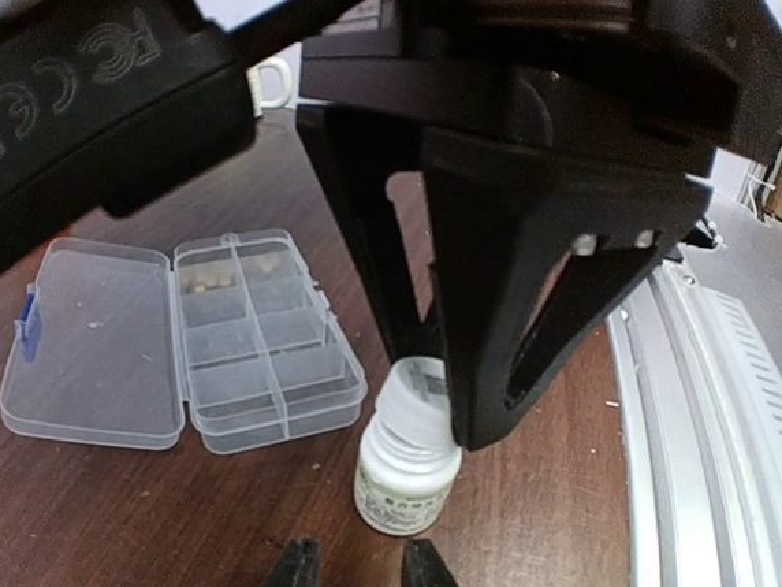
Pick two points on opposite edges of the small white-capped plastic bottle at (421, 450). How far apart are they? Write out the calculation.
Physical size ≈ 2.7 cm
Edge pixels: (366, 428), (459, 465)
Apparent size = √((459 - 366)² + (465 - 428)²) = 100 px
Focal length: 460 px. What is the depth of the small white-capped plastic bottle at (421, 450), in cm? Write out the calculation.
Depth = focal length × physical size / apparent size = 460 × 2.7 / 100 = 12.4 cm
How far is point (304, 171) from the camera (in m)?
0.381
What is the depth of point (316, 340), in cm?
19.9
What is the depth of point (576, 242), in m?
0.060
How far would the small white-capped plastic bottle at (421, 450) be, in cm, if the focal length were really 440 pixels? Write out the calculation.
Depth = focal length × physical size / apparent size = 440 × 2.7 / 100 = 11.9 cm
